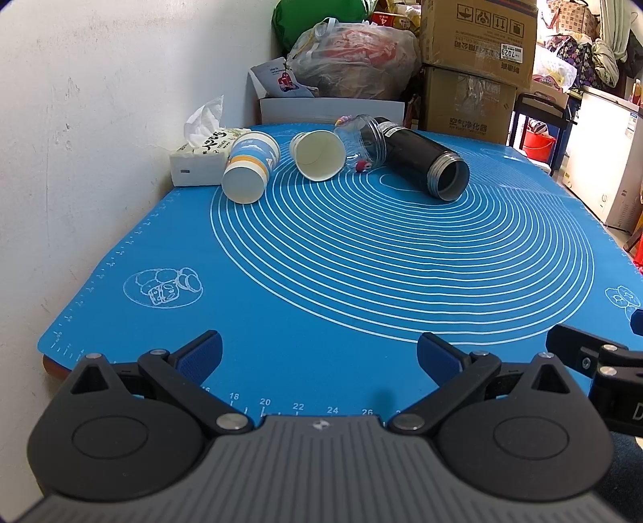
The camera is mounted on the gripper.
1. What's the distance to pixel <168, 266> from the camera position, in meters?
Roughly 0.25 m.
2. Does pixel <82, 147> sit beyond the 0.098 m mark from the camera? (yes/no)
Yes.
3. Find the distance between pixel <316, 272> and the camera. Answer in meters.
Somewhere near 0.25 m.
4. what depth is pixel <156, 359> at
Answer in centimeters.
Depth: 9 cm.
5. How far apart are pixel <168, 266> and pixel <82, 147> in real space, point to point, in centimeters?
Just about 17 cm.
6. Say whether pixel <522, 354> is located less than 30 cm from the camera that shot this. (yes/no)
Yes.
